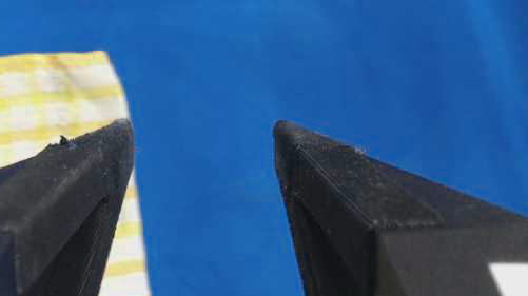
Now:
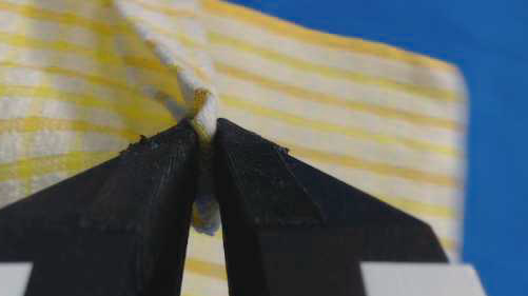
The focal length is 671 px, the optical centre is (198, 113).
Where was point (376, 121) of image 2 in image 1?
[29, 148]
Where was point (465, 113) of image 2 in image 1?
[133, 99]
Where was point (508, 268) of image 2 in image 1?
[204, 258]
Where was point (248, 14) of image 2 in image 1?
out of view
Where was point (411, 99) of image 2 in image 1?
[67, 107]
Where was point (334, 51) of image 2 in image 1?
out of view
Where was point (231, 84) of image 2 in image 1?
out of view
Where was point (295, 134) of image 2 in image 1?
out of view
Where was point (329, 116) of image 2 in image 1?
out of view
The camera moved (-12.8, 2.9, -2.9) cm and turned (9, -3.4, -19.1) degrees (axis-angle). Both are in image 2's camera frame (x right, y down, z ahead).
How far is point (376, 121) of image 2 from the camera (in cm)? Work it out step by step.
Match in image 1: (29, 148)
Lens distortion: small
With the camera's turn undone = (29, 148) rotated by (-9, 3.4, 19.1) degrees = (49, 201)
Shift in x = 49 - 376 = -327 px
Pixels from centre = 49 - 198 = -149 px
Depth = (focal length * move right - pixels from centre * move ahead) / shift = (671 * (-12.8) - (-149) * (-2.9)) / (-327) = (-8588.8 - 432.1) / (-327) = -9020.9 / (-327) = 27.6 cm
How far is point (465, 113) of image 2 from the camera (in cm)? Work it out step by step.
Match in image 1: (133, 99)
Lens distortion: small
With the camera's turn undone = (133, 99) rotated by (-9, 3.4, 19.1) degrees = (163, 189)
Shift in x = 163 - 465 = -302 px
Pixels from centre = 163 - 198 = -35 px
Depth = (focal length * move right - pixels from centre * move ahead) / shift = (671 * (-12.8) - (-35) * (-2.9)) / (-302) = (-8588.8 - 101.5) / (-302) = -8690.3 / (-302) = 28.8 cm
